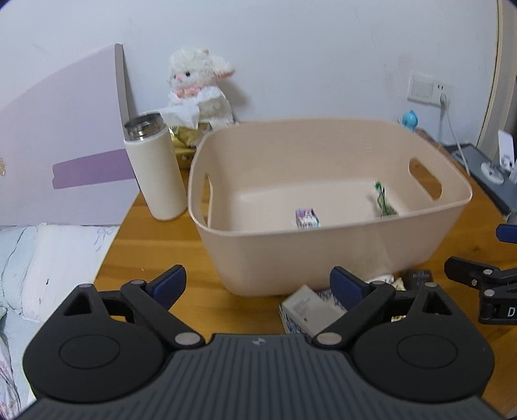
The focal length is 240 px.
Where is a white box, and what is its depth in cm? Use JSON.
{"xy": [307, 309], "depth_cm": 20.2}
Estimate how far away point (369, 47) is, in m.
0.475
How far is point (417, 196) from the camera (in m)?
0.294
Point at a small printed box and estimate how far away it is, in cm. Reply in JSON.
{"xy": [307, 218], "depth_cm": 30.4}
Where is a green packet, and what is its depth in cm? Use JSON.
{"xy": [383, 202], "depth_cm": 30.4}
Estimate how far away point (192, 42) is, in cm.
47.9
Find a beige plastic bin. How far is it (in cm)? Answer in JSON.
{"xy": [323, 246], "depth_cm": 17.9}
